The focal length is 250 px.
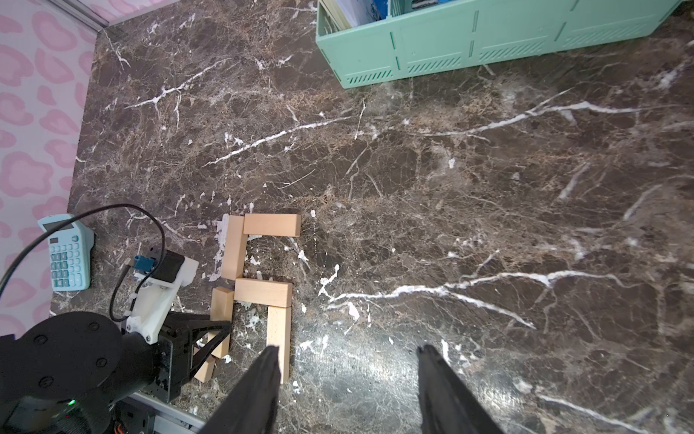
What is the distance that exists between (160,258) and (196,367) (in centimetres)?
13.0

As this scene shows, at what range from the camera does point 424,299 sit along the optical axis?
298 millimetres

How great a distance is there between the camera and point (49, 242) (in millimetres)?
534

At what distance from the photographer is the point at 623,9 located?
0.753ft

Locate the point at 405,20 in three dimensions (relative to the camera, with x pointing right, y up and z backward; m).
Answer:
(0.059, 0.184, -0.253)

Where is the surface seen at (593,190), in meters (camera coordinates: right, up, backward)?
(0.249, 0.025, -0.255)

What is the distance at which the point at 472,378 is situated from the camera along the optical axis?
10.76 inches

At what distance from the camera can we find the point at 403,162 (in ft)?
1.064

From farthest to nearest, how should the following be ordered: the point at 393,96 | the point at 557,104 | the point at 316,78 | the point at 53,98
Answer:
the point at 53,98
the point at 316,78
the point at 393,96
the point at 557,104

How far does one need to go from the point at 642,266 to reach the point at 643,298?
2.7 cm

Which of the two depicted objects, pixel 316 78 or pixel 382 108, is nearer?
pixel 382 108

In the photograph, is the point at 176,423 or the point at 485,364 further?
the point at 176,423

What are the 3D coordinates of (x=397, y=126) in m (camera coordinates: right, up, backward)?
(0.066, 0.111, -0.333)

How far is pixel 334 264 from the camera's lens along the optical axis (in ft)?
1.121

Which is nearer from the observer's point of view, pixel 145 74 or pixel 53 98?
pixel 145 74

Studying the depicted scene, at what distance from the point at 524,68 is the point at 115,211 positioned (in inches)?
28.66

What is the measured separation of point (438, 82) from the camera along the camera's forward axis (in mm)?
321

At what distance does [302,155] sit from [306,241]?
119 millimetres

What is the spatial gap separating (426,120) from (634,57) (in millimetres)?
205

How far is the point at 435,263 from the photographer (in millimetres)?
299

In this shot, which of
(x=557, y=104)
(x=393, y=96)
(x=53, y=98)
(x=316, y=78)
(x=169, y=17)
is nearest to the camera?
(x=557, y=104)

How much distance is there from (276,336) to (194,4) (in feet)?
1.977

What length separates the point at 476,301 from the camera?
0.280 m
